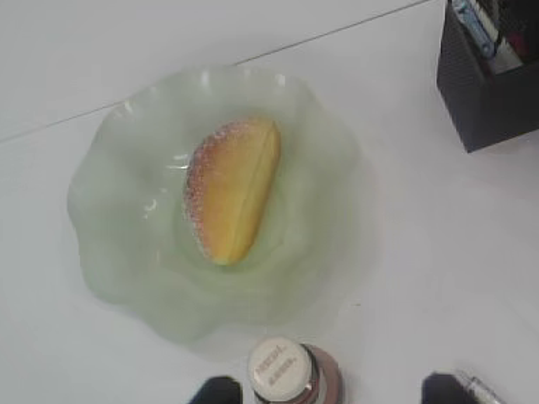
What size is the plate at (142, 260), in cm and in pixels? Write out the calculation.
Physical size ≈ 20.8 cm
Edge pixels: (74, 227), (352, 174)
Apparent size = √((352 - 74)² + (227 - 174)²) = 283 px
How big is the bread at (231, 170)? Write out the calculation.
Physical size ≈ 10.8 cm
Edge pixels: (207, 257), (246, 119)
Apparent size = √((246 - 207)² + (257 - 119)²) = 143 px
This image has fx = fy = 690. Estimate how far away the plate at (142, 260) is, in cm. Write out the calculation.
Depth = focal length × physical size / apparent size = 690 × 20.8 / 283 = 50.7 cm
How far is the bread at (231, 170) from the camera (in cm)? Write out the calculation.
Depth = focal length × physical size / apparent size = 690 × 10.8 / 143 = 52.1 cm
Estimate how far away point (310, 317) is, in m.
0.523
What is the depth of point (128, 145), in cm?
54.2
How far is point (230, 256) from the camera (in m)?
0.507
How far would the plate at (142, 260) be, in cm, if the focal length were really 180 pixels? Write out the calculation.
Depth = focal length × physical size / apparent size = 180 × 20.8 / 283 = 13.2 cm
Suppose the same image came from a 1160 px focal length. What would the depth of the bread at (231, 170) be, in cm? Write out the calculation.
Depth = focal length × physical size / apparent size = 1160 × 10.8 / 143 = 87.6 cm
